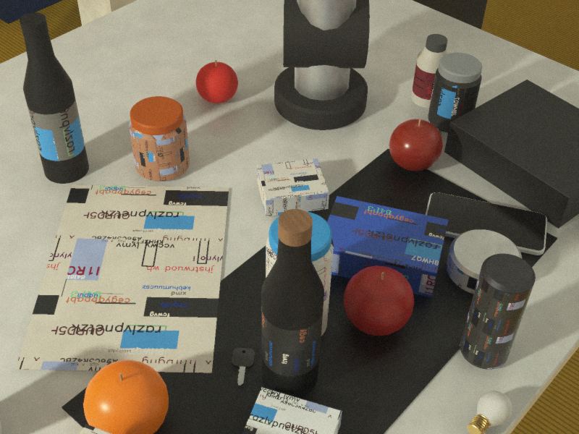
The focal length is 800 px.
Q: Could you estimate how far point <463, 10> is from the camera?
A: 194.7 cm
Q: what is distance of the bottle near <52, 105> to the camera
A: 98.4 cm
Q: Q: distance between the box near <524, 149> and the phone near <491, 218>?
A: 11.1 cm
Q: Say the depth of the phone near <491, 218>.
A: 102.4 cm
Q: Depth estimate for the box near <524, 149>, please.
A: 105.7 cm
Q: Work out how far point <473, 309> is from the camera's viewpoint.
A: 82.4 cm
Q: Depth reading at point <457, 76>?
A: 109.8 cm
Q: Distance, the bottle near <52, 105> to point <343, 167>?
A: 39.4 cm
